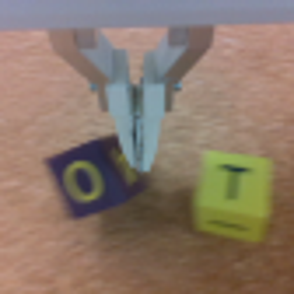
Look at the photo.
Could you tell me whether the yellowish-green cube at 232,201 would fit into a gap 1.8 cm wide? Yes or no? No
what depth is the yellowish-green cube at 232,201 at 18.2 cm
